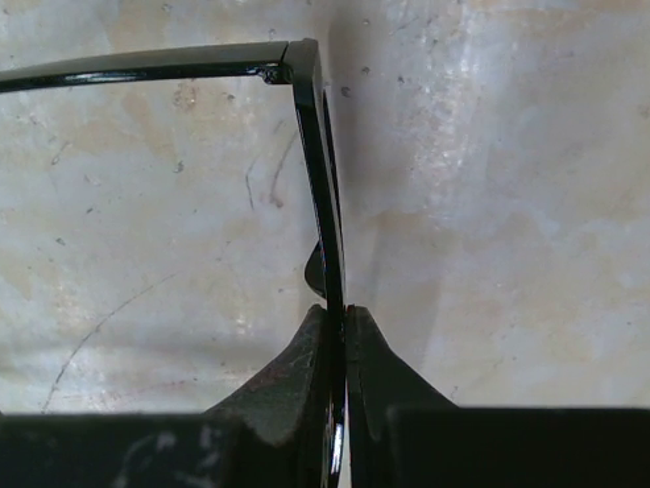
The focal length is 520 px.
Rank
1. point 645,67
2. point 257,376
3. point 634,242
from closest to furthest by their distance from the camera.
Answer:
1. point 257,376
2. point 645,67
3. point 634,242

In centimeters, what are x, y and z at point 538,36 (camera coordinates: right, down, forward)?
(5.7, -5.5, 13.3)

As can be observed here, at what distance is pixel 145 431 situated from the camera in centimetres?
3.4

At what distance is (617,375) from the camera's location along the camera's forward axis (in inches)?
7.85

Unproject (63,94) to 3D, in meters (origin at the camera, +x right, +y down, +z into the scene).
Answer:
(-0.072, -0.041, 0.146)

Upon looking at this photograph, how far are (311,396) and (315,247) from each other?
9.0cm

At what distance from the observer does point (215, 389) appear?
0.686 ft

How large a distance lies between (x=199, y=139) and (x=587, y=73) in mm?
111

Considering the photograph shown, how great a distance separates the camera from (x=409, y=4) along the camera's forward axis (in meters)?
0.130

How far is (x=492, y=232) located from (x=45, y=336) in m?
0.165

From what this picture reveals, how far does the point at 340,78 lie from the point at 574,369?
0.146 m

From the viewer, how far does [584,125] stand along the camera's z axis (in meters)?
0.145

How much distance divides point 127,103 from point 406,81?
0.256ft

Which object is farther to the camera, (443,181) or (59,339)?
(59,339)

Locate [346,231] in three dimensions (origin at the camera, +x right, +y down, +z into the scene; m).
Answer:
(0.007, -0.004, 0.167)

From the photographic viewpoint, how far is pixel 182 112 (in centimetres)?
14.8

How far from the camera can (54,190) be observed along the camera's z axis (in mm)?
163

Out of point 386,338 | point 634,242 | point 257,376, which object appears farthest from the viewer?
point 386,338

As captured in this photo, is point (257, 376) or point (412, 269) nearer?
point (257, 376)

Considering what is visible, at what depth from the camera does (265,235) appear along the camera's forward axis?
169mm

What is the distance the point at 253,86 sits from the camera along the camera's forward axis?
14.3cm

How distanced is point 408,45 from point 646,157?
81 millimetres

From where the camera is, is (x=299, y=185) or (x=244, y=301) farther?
(x=244, y=301)
